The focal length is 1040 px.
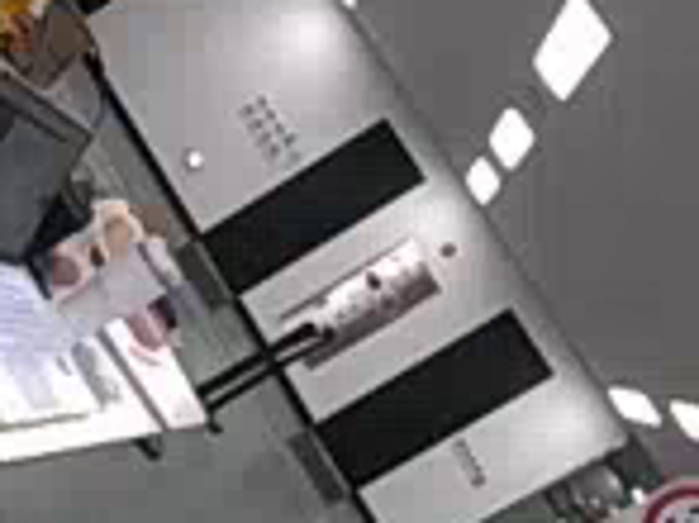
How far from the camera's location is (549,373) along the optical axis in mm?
9767

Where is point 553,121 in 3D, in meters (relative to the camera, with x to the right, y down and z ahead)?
(1.196, -0.853, 6.542)

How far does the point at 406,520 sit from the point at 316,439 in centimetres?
113.0

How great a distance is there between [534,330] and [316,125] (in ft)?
9.062

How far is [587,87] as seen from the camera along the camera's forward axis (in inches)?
225.17

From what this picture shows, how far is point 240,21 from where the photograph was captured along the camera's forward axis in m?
8.508

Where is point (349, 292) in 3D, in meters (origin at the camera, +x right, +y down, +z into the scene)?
(-0.037, 0.262, 8.995)

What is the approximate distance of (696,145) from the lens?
4910 mm

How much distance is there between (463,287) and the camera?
952.9cm

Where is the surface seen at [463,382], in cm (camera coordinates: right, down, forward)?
(97.4, 109.0, 967.2)

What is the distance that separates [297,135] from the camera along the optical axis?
8718mm

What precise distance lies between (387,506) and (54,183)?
8.608 meters

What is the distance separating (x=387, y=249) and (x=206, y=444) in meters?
3.457

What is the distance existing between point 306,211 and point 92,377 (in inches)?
289.82

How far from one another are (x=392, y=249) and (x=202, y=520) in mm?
4474

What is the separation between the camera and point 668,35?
4.468 metres

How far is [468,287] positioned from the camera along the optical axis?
31.286 feet

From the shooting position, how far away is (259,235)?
8.796 m
